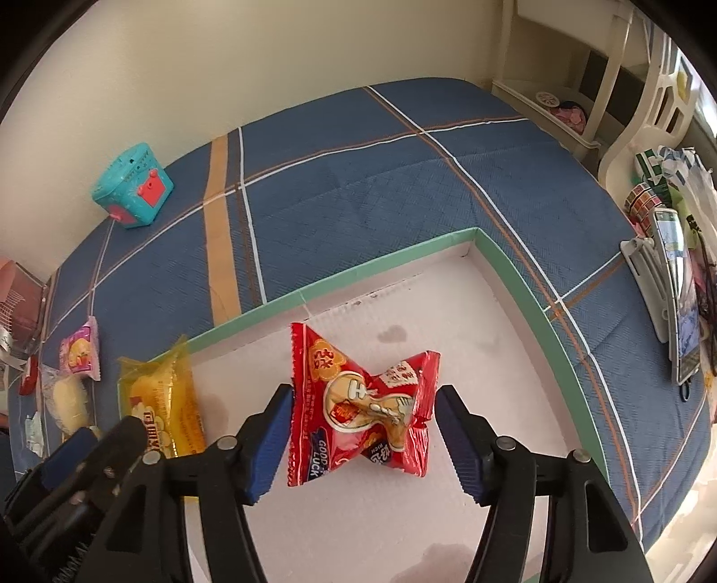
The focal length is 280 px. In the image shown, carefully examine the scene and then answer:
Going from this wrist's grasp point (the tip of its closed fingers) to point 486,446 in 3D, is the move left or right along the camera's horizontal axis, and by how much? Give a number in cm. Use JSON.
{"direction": "right", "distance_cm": 3.6}

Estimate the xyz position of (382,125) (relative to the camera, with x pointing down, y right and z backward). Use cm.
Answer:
(-21.8, 2.2, -26.0)

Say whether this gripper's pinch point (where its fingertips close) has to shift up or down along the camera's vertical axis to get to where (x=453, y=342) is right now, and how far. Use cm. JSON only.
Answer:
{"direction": "up", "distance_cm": 2.1}

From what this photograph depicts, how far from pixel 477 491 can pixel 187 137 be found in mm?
470

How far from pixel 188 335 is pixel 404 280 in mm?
169

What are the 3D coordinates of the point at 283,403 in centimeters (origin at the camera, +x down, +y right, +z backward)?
(3.3, -3.0, -9.8)

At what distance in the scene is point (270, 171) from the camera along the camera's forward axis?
24.2cm

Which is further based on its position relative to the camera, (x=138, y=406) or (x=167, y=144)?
(x=167, y=144)

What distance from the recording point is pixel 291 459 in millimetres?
107

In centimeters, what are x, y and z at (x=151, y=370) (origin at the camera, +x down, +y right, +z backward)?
(3.3, -13.0, -13.1)

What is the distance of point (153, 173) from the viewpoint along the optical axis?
0.223 metres

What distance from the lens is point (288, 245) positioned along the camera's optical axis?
0.205 metres

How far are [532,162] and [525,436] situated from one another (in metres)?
0.274

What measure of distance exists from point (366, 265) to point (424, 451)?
0.355 feet

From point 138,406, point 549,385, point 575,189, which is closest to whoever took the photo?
point 138,406

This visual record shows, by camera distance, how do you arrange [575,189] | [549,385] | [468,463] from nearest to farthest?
[468,463]
[549,385]
[575,189]

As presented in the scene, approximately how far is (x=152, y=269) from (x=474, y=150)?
13.91 inches

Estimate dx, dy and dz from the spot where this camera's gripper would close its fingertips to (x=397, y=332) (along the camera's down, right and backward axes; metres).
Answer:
(-0.026, 0.020, -0.042)

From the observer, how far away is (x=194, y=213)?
234 mm

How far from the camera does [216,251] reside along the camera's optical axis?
21.1 centimetres

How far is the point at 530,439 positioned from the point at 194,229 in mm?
327

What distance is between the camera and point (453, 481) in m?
0.135

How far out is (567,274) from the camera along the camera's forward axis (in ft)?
0.578

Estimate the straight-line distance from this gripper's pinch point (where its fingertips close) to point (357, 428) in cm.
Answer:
2.1

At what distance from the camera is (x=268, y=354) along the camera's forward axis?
6.83 inches

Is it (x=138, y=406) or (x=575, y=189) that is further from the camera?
(x=575, y=189)

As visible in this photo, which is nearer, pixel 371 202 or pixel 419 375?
pixel 419 375
